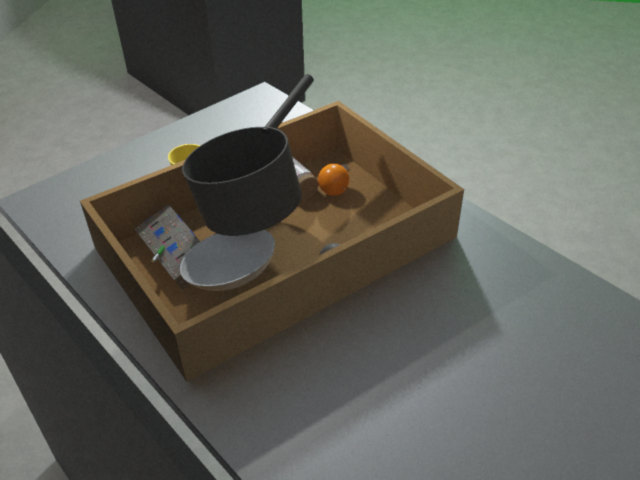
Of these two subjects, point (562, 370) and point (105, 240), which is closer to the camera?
point (562, 370)

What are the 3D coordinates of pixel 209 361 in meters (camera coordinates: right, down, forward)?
(-0.181, 0.199, 1.132)

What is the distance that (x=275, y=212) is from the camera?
4.063ft

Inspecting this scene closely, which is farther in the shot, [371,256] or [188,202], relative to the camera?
[188,202]

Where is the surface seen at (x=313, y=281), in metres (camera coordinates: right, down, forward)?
(-0.011, 0.071, 1.179)

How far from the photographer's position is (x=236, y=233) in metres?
1.247

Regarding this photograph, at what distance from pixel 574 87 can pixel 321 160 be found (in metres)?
2.497

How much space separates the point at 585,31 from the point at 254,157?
3367 millimetres

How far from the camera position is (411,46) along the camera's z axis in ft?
13.046

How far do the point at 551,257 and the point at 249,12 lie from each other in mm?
2119

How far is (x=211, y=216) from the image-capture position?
124.6cm

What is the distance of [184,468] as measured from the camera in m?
0.633

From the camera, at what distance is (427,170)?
1347 millimetres

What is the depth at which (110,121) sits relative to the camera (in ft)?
11.283

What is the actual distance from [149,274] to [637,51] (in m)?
3.509

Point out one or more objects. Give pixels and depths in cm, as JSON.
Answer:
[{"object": "box", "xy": [169, 237], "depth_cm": 131.8}]

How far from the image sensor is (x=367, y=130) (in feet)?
4.817

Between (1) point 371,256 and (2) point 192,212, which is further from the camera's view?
(2) point 192,212
